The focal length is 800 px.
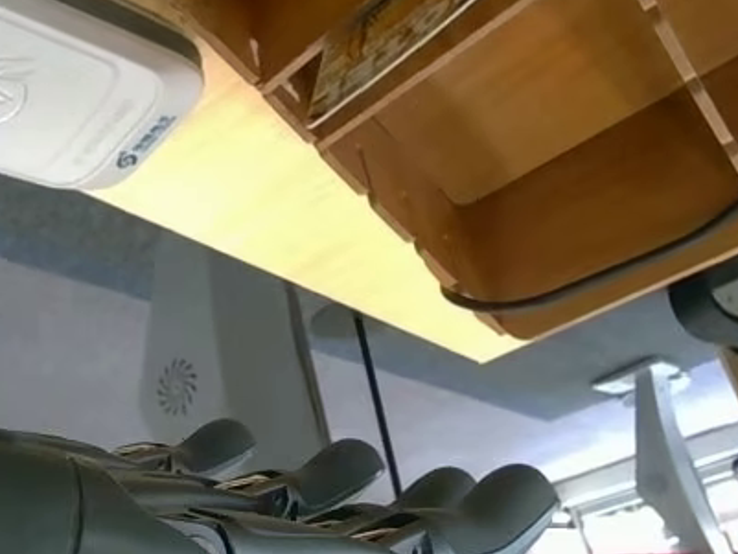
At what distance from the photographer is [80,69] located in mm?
278

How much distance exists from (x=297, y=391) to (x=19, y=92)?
3.836 ft

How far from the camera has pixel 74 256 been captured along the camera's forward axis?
1.890 meters

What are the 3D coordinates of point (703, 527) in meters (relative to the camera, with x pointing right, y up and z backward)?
(1.441, -1.085, -3.476)

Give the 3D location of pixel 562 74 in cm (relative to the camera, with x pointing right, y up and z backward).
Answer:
(6.7, 7.0, -28.3)

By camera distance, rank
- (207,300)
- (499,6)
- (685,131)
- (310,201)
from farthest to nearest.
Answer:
(207,300), (310,201), (685,131), (499,6)

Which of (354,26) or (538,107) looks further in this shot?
(538,107)

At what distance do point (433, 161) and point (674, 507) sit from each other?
12.166 feet

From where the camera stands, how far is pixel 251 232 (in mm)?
458

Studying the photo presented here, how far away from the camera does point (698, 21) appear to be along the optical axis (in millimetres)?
271

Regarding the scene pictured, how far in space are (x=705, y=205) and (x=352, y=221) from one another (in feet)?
0.779

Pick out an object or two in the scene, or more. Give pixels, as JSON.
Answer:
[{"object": "printed card", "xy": [405, 15]}]

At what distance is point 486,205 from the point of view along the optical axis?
319 mm

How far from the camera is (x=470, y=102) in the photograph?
0.290 meters

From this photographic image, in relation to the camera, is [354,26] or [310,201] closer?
[354,26]

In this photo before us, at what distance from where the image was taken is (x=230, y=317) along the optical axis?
1347 millimetres

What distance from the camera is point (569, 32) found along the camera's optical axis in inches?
10.69

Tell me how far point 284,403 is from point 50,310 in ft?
3.408
